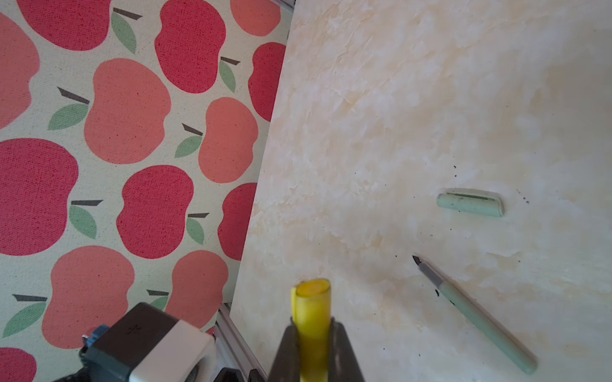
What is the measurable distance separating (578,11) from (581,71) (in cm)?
5.0

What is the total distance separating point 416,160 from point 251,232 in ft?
1.365

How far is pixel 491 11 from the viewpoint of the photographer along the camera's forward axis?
27.4 cm

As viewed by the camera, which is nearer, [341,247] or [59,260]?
[341,247]

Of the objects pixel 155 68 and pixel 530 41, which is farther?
pixel 155 68

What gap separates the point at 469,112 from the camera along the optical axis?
28.0 cm

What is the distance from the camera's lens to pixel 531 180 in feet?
0.755

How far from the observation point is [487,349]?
24.1 centimetres

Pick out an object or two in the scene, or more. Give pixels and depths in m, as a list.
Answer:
- yellow cap (311, 302): 0.086 m

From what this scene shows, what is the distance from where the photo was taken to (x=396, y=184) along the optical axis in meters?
0.340

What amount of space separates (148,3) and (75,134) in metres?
0.274

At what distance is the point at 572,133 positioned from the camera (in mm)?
212

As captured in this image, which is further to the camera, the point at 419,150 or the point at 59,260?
the point at 59,260

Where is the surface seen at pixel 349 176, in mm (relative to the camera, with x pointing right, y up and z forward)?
(65, 20, 409)

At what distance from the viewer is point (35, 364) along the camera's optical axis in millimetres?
534

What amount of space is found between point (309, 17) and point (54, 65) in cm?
47.0

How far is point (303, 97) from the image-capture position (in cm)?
55.1

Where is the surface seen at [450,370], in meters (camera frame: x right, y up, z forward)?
(0.133, -0.153, 0.263)
